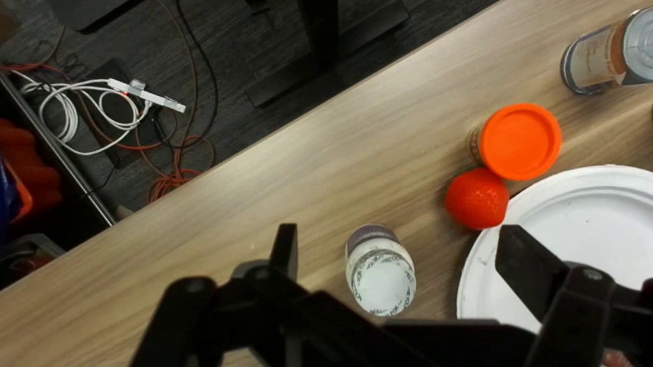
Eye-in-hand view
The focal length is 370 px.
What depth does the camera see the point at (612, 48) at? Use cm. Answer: It's 24.0 cm away.
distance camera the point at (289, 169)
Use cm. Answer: The depth is 31.1 cm.
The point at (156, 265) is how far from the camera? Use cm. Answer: About 32.3 cm from the camera.
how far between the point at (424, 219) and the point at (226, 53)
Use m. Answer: Just about 1.269 m.
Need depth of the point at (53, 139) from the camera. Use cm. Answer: Around 134.3 cm.
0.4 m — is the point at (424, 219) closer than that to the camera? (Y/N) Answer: Y
